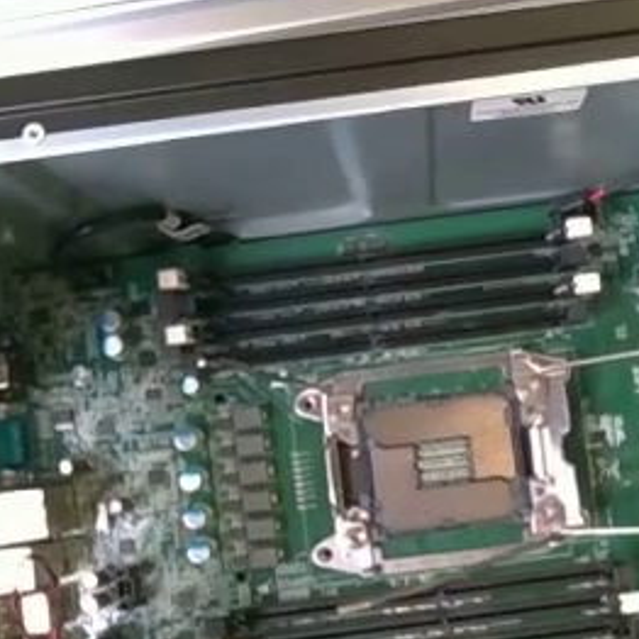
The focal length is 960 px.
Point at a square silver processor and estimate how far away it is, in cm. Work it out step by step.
Location: (425, 464)
Edge pixels: (328, 477), (565, 450)
Apparent size = √((565 - 328)² + (477 - 450)²) = 239 px
Actual size ≈ 8.8 cm
Distance = focal length × actual size / apparent size = 960 × 8.8 / 239 = 35.3 cm
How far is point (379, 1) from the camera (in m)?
0.377
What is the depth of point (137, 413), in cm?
35.8
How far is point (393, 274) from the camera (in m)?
0.358
